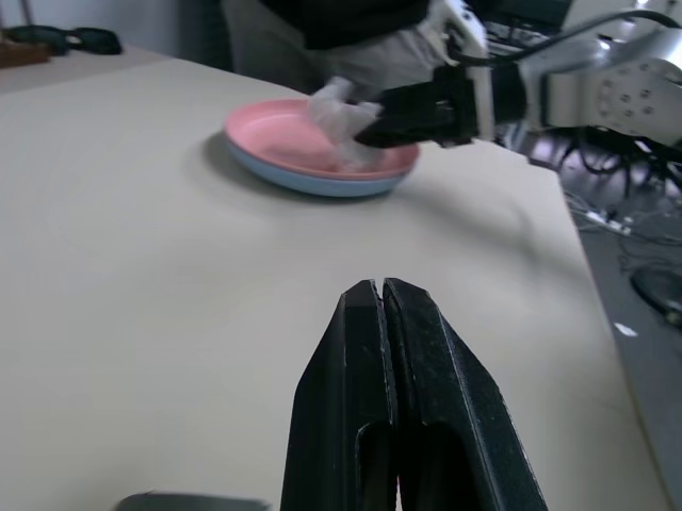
1. Point (344,117) and point (566,322): which one is nearer to the camera?
point (566,322)
2. Please tell me the depth of point (268,62) as seen from the camera. A rough figure will do.
832 mm
3. Is the camera more than 500 mm away from point (370,108)?
no
4. Estimate the distance from the camera to point (313,42). A rough figure will do.
784 mm
5. is point (387,394) more distant from the lens than point (444,19)
no
6. Q: distance between point (387,394) and point (444,19)? A rough figure will do.
352 mm
